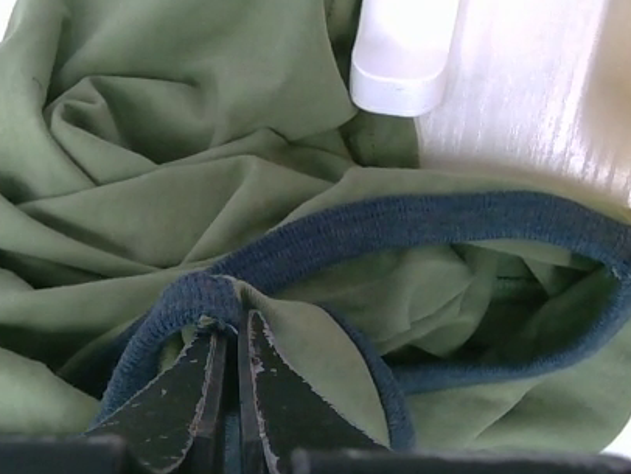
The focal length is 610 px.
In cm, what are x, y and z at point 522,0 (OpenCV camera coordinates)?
(6.5, -7.4, 19.8)

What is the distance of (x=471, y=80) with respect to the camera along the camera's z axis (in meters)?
0.21

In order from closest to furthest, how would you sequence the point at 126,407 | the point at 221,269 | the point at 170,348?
the point at 126,407 → the point at 170,348 → the point at 221,269

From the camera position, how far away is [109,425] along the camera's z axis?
77 mm

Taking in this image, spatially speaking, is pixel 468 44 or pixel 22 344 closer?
pixel 22 344

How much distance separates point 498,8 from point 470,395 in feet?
0.41

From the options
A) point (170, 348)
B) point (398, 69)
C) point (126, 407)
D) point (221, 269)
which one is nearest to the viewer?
point (126, 407)

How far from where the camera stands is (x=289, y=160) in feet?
0.64

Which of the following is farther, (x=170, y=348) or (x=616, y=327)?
(x=616, y=327)

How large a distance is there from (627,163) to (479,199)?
0.200 ft

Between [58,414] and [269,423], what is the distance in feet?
0.33

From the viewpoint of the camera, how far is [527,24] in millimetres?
199

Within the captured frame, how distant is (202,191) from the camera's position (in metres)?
0.18

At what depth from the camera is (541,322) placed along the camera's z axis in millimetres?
198

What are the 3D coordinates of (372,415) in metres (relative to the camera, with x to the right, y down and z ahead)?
(0.014, 0.047, 0.162)

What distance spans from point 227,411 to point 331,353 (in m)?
0.07

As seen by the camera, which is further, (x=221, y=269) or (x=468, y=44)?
(x=468, y=44)

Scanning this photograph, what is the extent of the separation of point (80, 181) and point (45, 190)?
0.55 inches

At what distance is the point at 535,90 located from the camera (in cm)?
20.4

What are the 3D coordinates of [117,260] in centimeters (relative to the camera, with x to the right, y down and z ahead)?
(-6.0, 0.7, 17.9)

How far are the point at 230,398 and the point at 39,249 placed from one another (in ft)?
0.37

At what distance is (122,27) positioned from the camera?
0.20m

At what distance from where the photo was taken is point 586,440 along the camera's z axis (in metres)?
0.20
